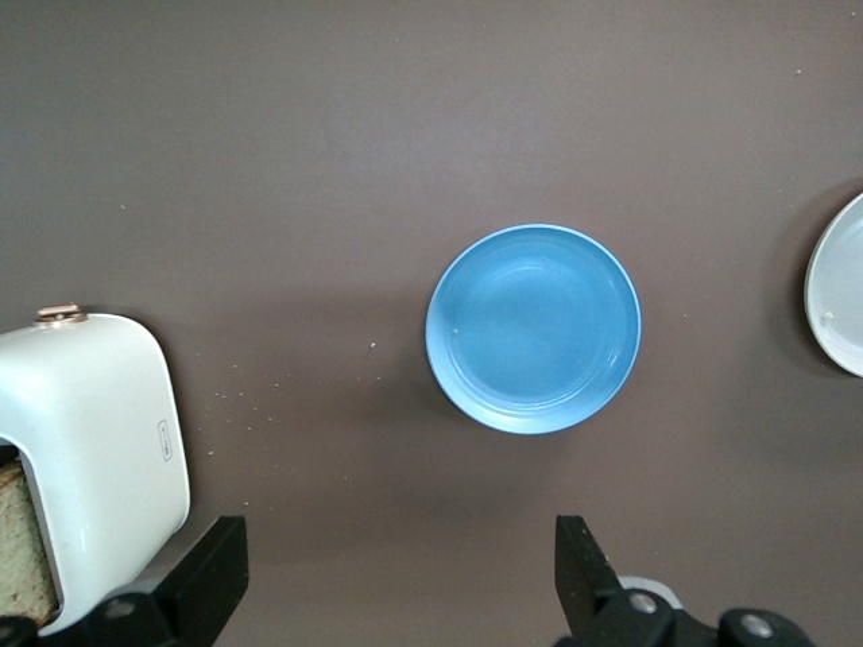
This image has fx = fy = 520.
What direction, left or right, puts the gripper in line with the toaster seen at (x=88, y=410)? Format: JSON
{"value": "left"}
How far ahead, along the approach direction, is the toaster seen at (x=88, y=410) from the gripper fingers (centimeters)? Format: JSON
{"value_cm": 21.2}
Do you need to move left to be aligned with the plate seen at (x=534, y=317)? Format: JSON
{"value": false}
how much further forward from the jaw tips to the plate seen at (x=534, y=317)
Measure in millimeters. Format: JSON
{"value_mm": 338}
